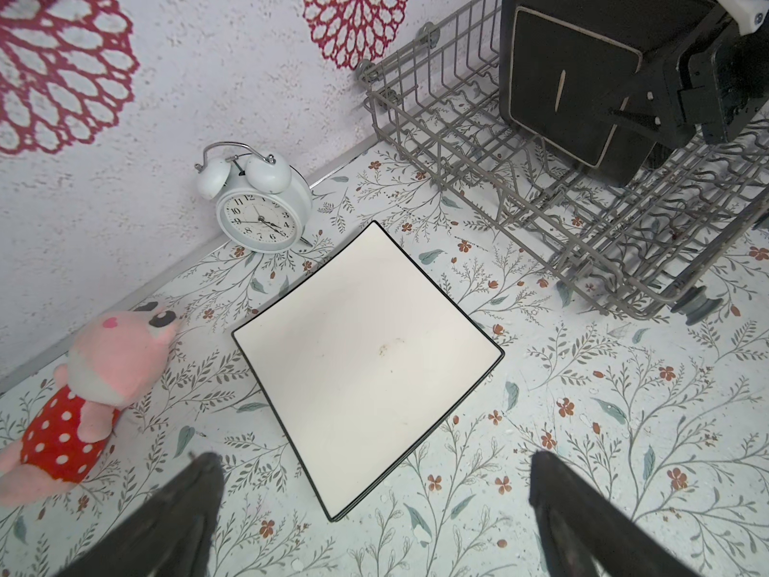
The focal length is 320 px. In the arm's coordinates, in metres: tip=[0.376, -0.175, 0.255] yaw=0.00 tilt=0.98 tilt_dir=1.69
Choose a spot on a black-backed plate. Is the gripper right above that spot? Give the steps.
Black-backed plate: at (565, 84)
Spot straight below the gripper: (421, 474)
Error right in the image ≈ 0.183 m
Error up in the image ≈ 0.340 m
Image right, in the arm's axes = (cos(yaw), sin(yaw)) = (cos(0.00), sin(0.00)) = (1.000, 0.000)
Image up, in the arm's axes = (-sin(yaw), cos(yaw)) = (0.000, 1.000)
Move = error right × image right + error up × image up = 0.183 × (1.000, 0.000) + 0.340 × (0.000, 1.000) = (0.183, 0.340) m
Goal = tip + move = (0.376, -0.175) + (0.183, 0.340) = (0.559, 0.165) m
Length of the move = √(0.183² + 0.340²) = 0.386 m
Lined up (within 0.02 m)? 0.386 ≥ 0.02, so no
